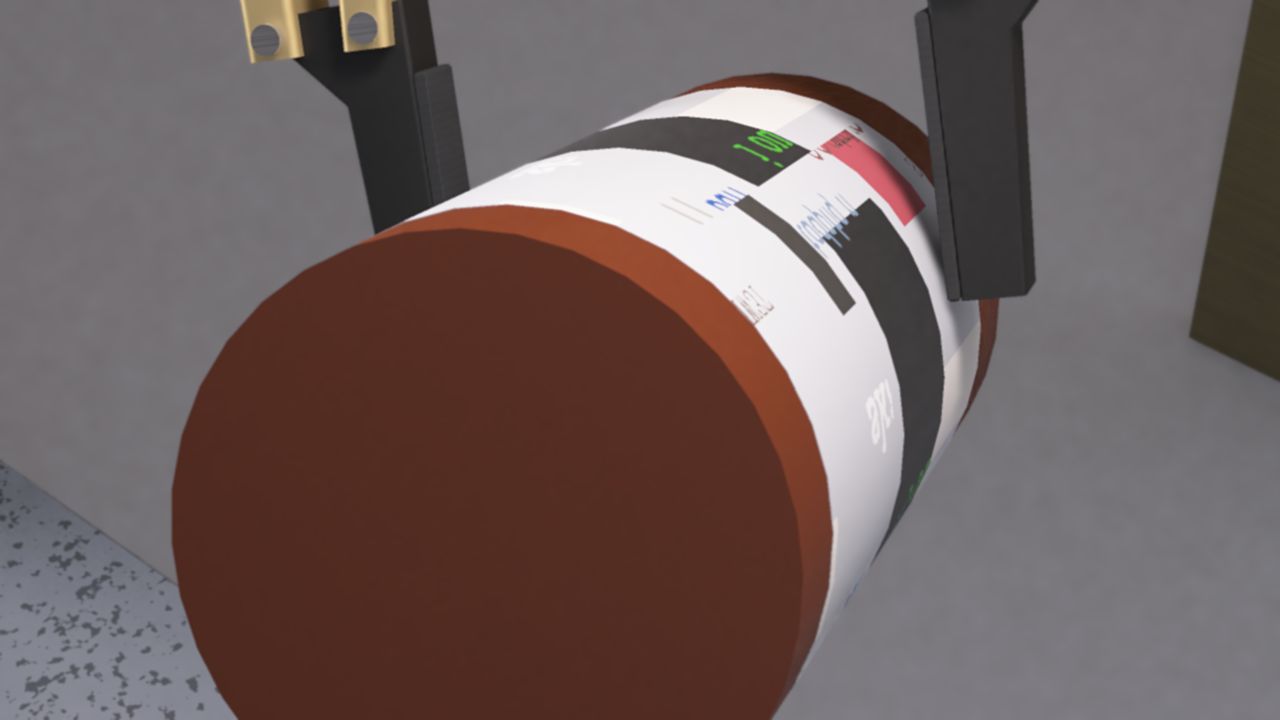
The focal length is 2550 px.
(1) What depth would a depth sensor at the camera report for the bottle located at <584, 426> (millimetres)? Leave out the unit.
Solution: 260
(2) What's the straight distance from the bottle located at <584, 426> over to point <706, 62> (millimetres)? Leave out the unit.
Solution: 2205
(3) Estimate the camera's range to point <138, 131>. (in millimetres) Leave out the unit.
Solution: 2353
